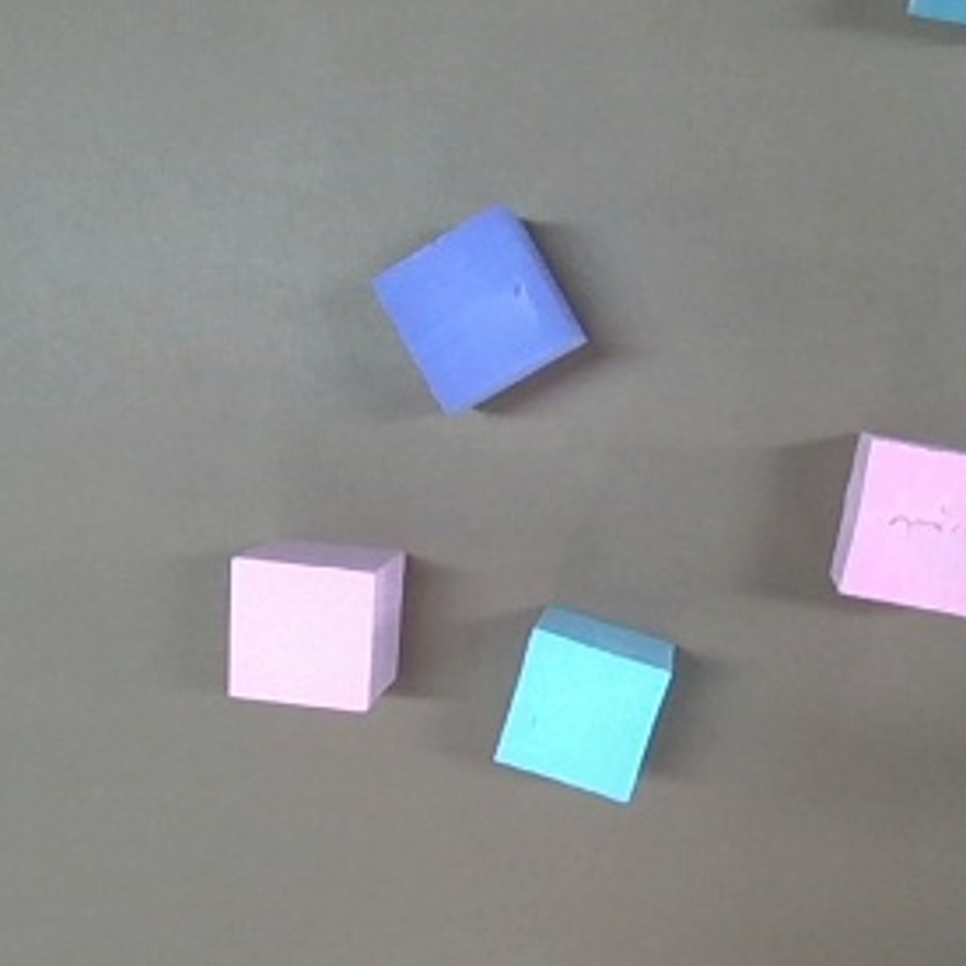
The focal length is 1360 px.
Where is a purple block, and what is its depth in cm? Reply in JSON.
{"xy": [477, 309], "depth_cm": 53.2}
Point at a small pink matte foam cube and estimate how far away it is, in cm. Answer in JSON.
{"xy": [929, 512], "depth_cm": 53.3}
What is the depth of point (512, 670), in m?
0.624
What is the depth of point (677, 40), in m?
0.560
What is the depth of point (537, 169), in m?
0.576
